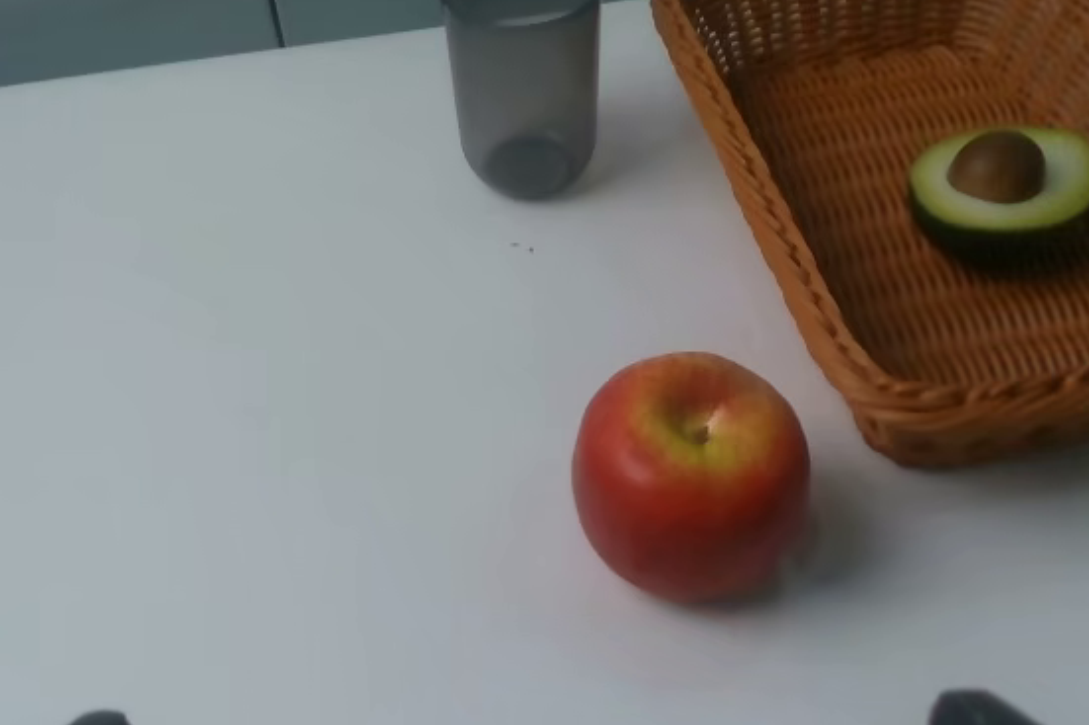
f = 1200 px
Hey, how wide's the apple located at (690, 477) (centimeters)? 8.0
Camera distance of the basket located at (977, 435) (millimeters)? 421
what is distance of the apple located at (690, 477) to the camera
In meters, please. 0.390
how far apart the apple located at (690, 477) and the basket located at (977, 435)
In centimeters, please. 11.0
